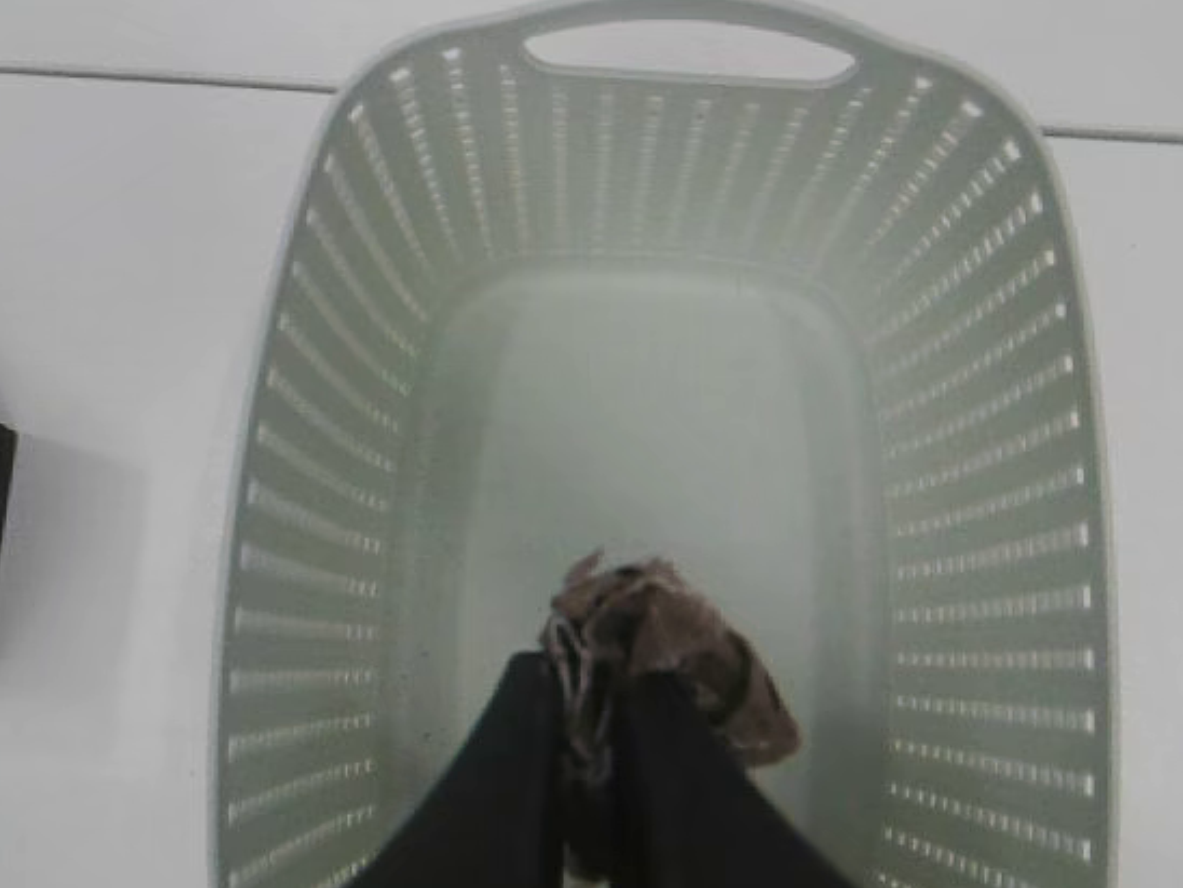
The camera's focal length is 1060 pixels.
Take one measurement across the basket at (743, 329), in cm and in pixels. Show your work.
Physical span ≈ 16.1 cm
Edge pixels: (237, 469), (1104, 517)
Apparent span = sqrt((1104 - 237)^2 + (517 - 469)^2) = 868 px
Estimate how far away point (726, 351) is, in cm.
28.7
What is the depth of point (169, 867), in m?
0.261
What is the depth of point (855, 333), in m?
0.284
